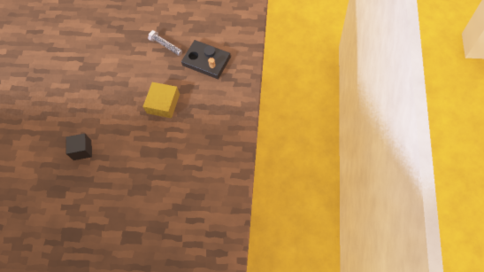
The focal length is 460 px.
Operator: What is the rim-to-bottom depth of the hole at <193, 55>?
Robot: 1.7 cm
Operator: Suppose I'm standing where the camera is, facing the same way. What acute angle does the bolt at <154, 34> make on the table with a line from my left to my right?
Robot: 37 degrees
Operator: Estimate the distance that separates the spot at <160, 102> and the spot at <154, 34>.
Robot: 20.5 cm
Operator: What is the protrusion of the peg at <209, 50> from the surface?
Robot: 1.1 cm
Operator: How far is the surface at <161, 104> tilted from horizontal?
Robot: 0 degrees
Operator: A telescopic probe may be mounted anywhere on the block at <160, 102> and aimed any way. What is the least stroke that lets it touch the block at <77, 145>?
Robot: 13.8 cm
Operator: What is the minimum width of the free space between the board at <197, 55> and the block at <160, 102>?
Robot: 7.3 cm
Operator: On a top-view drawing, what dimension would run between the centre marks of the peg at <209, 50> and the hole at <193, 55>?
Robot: 4.1 cm
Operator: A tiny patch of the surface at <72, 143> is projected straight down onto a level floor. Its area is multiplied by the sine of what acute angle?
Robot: 90 degrees
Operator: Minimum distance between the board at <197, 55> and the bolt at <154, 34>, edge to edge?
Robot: 1.5 cm
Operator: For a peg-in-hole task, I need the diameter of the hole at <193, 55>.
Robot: 2.5 cm
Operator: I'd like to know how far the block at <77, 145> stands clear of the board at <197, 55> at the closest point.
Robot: 27.9 cm
